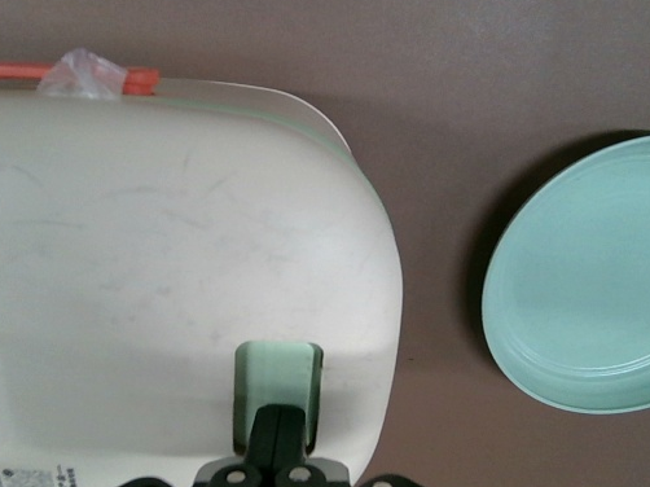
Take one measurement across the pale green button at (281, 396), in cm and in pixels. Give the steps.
Actual size ≈ 2.6 cm
Endpoints: (233, 396), (319, 396)
Apparent size = 319 - 233 = 86 px
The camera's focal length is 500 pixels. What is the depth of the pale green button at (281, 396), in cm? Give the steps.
Depth = focal length * actual size / apparent size = 500 * 2.6 / 86 = 15.1 cm
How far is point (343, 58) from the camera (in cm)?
28.8
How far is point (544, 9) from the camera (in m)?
0.279
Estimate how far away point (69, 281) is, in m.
0.135
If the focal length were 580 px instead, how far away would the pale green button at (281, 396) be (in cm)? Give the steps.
Depth = focal length * actual size / apparent size = 580 * 2.6 / 86 = 17.5 cm
